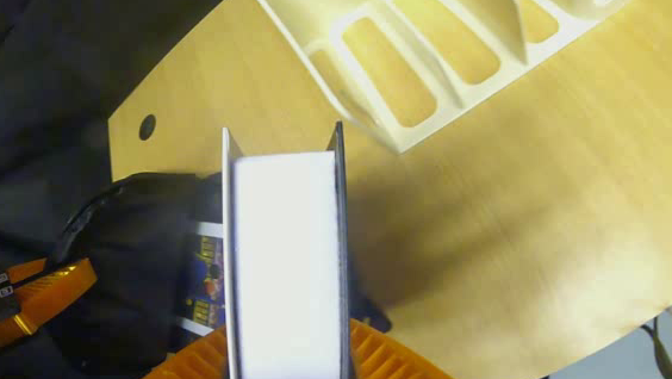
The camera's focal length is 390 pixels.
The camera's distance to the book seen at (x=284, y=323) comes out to 10 centimetres.
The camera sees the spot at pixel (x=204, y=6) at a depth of 59 centimetres.
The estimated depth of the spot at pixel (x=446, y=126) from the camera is 37 centimetres.
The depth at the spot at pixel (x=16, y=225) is 73 centimetres.
